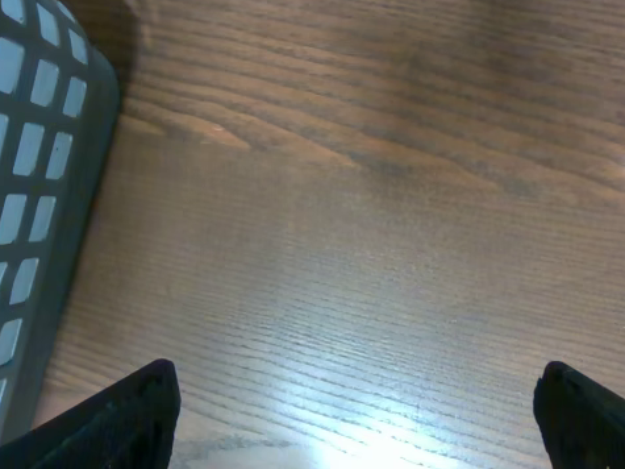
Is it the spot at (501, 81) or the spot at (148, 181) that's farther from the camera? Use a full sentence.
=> When the spot at (501, 81) and the spot at (148, 181) are compared by camera distance, the farther is the spot at (148, 181).
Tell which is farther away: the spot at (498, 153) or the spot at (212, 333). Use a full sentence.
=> As for the spot at (498, 153) and the spot at (212, 333), the farther away is the spot at (212, 333).
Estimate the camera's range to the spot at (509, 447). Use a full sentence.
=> In camera coordinates, the spot at (509, 447) has a depth of 25.3 centimeters.
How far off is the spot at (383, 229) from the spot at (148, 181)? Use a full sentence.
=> The direct distance between the spot at (148, 181) and the spot at (383, 229) works out to 16.3 centimeters.
